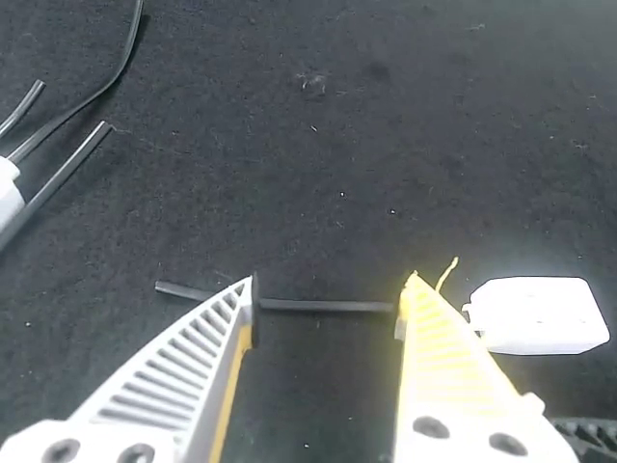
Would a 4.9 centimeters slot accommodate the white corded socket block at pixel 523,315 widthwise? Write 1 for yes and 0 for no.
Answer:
1
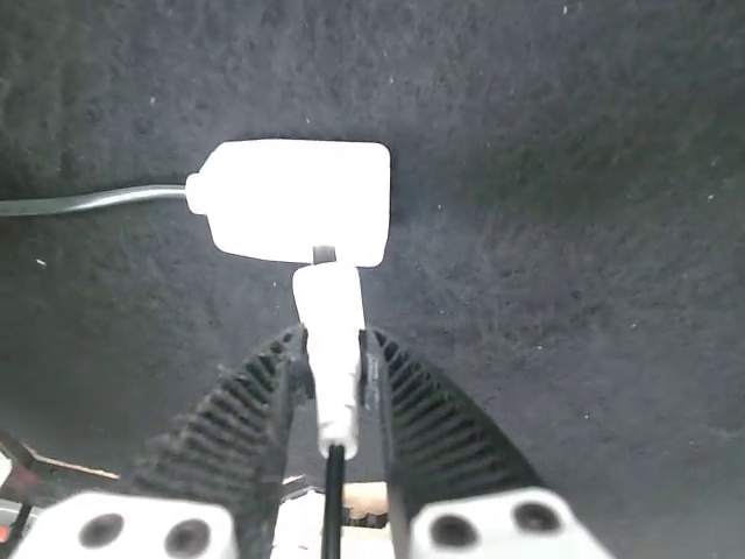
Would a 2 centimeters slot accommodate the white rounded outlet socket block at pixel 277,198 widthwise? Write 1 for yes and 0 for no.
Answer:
0
